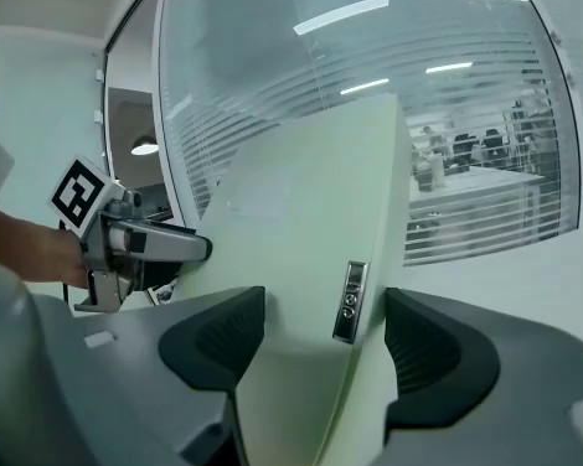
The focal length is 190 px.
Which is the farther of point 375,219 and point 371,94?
point 371,94

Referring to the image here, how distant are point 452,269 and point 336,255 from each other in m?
0.390

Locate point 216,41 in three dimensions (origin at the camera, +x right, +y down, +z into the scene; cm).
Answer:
(-24.1, -51.8, 35.3)

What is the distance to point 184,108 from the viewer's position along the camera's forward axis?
470 mm

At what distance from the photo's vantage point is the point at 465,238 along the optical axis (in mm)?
293

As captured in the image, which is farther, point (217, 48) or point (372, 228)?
point (217, 48)

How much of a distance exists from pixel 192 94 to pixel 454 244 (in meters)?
0.795

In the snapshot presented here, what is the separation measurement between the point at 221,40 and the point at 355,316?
2.174 ft

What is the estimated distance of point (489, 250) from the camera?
0.269 meters

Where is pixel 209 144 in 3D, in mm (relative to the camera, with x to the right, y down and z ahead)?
(-242, -242, 483)

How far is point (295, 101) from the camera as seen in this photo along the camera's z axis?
0.350 metres

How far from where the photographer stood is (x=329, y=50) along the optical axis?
271mm

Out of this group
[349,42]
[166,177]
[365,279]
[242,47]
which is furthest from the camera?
[166,177]

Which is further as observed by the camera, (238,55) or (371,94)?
(238,55)

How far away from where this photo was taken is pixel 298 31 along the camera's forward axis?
274 millimetres

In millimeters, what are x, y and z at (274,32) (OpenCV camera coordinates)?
(-63, -463, 294)

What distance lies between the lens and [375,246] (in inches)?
3.42

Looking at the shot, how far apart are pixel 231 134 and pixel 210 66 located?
22.4cm

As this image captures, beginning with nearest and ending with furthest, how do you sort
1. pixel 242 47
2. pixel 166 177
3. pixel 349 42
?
pixel 349 42, pixel 242 47, pixel 166 177

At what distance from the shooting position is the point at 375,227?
89 mm

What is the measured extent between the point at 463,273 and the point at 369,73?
1.505ft

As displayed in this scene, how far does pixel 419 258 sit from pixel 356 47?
47.8 cm

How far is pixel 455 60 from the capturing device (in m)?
0.169
